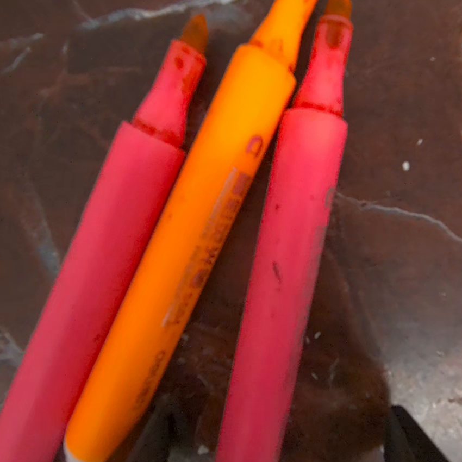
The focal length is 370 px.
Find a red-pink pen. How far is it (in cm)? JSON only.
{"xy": [312, 131], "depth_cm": 7.8}
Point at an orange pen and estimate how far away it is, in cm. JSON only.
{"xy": [258, 83], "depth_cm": 7.8}
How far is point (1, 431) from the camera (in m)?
0.085
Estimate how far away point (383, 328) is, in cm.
9.6
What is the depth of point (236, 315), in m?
0.096
